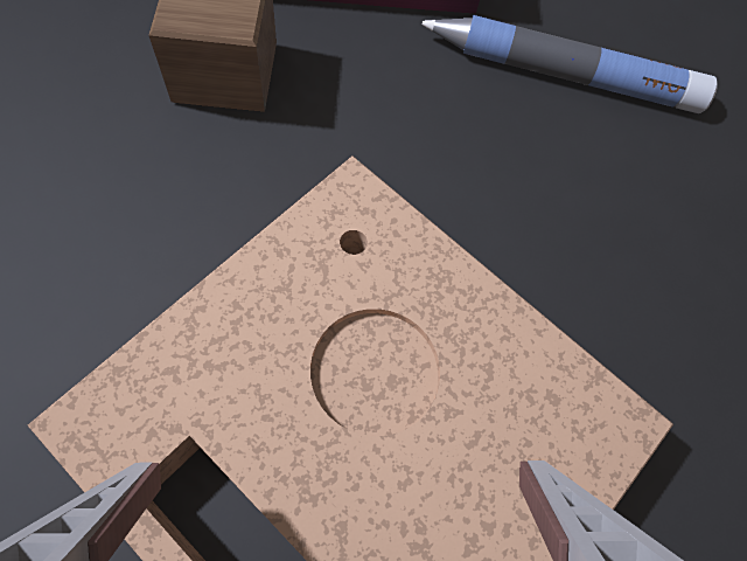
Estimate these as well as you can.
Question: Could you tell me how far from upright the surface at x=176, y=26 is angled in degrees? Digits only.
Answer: 89

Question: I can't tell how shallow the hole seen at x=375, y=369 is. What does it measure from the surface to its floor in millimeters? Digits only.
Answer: 4

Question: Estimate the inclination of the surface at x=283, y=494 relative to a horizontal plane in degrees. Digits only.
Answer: 0

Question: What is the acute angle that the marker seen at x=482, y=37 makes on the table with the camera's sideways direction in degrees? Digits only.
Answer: 15

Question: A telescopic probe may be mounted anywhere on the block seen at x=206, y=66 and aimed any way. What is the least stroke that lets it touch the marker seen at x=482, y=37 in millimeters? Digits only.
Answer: 61

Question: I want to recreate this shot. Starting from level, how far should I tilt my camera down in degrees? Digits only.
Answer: 66

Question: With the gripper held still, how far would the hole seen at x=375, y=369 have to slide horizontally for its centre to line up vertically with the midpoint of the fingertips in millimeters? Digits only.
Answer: 36

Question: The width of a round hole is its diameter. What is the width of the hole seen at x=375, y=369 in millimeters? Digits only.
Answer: 39

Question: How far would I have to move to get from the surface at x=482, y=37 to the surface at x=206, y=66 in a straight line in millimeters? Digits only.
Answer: 111

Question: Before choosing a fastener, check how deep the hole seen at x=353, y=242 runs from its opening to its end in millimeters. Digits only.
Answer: 13

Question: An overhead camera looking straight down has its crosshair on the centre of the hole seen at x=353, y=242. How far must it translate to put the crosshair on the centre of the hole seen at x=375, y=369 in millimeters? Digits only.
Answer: 43

